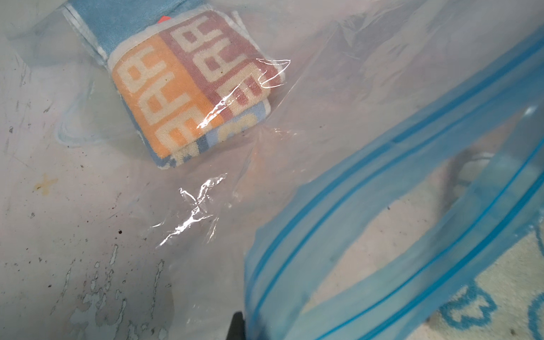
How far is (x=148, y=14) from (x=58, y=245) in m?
0.225

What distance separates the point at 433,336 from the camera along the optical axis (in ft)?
0.603

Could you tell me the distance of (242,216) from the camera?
0.206m

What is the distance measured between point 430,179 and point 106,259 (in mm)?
287

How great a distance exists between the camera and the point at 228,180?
0.707ft

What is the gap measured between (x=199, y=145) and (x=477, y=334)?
0.815ft

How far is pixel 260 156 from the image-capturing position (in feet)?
0.734

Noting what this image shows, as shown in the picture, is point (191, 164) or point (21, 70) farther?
point (21, 70)

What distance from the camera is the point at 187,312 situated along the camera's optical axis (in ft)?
0.591

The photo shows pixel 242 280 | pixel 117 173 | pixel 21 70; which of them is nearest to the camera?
pixel 242 280

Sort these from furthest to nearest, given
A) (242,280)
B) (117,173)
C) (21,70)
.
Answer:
(21,70)
(117,173)
(242,280)

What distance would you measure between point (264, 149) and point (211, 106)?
6.4 cm

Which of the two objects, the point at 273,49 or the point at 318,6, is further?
the point at 318,6

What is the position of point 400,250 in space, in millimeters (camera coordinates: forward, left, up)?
(201, -101, -61)

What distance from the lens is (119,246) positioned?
194 mm

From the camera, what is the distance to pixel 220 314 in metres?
0.181

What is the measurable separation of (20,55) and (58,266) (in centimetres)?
24.7

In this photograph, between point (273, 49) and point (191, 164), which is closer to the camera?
point (191, 164)

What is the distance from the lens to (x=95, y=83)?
24.8 centimetres

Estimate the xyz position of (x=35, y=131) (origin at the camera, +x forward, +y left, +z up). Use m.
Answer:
(0.228, 0.250, 0.039)

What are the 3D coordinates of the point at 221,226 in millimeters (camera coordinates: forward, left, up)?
(203, 45, -46)

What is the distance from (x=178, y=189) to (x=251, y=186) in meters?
0.068

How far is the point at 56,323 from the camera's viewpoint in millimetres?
172
